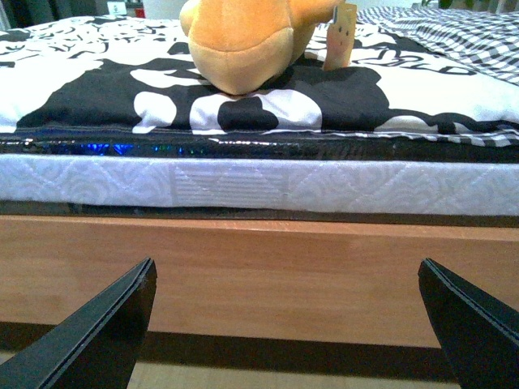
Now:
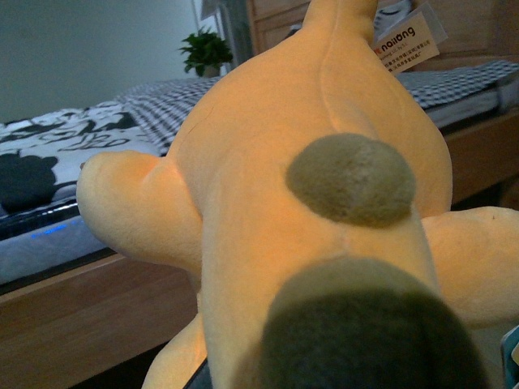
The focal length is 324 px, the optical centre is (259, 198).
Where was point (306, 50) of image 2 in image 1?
out of view
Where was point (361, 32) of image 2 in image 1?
out of view
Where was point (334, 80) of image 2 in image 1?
out of view
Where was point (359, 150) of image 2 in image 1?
out of view
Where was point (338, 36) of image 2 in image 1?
out of view
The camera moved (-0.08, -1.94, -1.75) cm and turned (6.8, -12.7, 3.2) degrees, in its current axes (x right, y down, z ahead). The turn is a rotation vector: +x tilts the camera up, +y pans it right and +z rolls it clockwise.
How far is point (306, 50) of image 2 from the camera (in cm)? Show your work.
Match in image 1: out of view, so can't triangulate
Depth by eye ≈ 12.6 cm
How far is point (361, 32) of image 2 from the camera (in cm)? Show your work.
Match in image 1: out of view, so can't triangulate
Depth by eye ≈ 14.3 cm
